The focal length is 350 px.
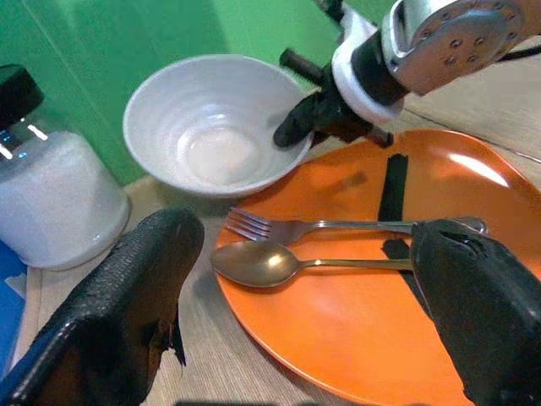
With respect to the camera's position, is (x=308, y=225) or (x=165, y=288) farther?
(x=308, y=225)

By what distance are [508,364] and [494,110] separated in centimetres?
34.5

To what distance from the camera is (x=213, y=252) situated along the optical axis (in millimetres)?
255

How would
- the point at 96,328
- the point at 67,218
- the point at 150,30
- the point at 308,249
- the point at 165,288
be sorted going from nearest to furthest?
1. the point at 96,328
2. the point at 165,288
3. the point at 308,249
4. the point at 67,218
5. the point at 150,30

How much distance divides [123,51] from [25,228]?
18.1 cm

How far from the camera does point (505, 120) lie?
31.9 cm

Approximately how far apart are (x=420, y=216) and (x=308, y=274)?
0.093 m

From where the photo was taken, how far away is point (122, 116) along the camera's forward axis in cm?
35.3

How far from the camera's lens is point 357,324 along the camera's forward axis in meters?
0.206

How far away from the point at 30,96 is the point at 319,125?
8.39 inches

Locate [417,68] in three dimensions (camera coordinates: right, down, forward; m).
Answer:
(0.080, -0.075, 0.190)

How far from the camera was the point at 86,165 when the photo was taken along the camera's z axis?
11.84 inches

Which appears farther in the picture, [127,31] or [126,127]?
[127,31]

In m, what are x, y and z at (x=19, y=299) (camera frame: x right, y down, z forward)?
(-0.216, 0.081, 0.294)

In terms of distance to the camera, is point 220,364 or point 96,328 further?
point 220,364

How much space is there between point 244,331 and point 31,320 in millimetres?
187

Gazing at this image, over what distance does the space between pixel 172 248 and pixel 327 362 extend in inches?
5.58

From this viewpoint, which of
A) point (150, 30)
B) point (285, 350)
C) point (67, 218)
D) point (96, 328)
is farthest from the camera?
point (150, 30)

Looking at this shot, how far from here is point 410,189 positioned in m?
0.272

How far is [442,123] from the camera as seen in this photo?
0.334m

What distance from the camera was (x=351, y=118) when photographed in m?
0.235

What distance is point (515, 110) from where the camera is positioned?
32.7cm

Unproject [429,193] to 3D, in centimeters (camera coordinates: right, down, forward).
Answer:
(12.1, -0.8, 26.5)
